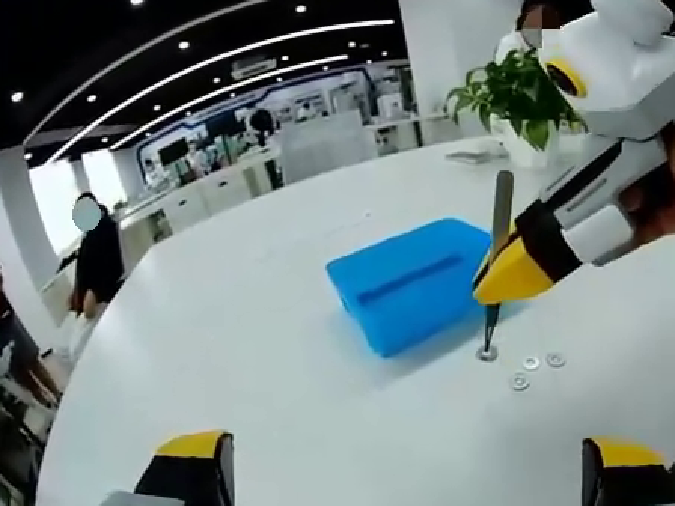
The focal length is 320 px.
Query: depth from camera for the spot at [458, 82]
Use centimeters. Digits only.
Result: 260.8
Query: Tell me how far into the scene the spot at [398, 267] sits, measured from the camera. Use centimeters. Digits only.
Result: 37.5
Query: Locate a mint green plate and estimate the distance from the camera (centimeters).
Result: Not found.
